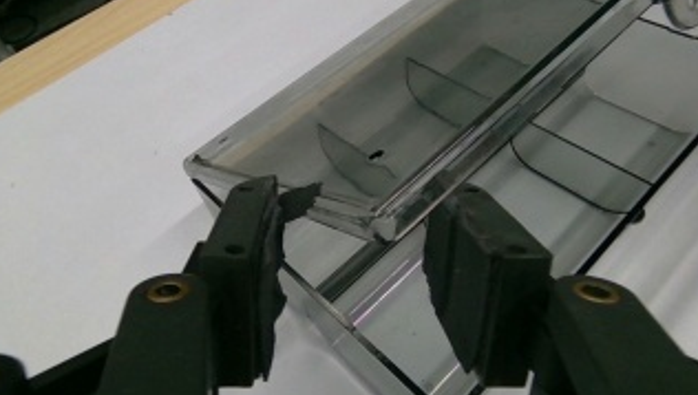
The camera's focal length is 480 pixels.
measured depth of the point at (316, 285) - 0.195 m.
d(the point at (414, 312), the point at (316, 285)) - 0.040 m.
the point at (345, 387) depth - 0.170 m.
3D dist the point at (577, 195) to the point at (694, 307) - 0.059 m.
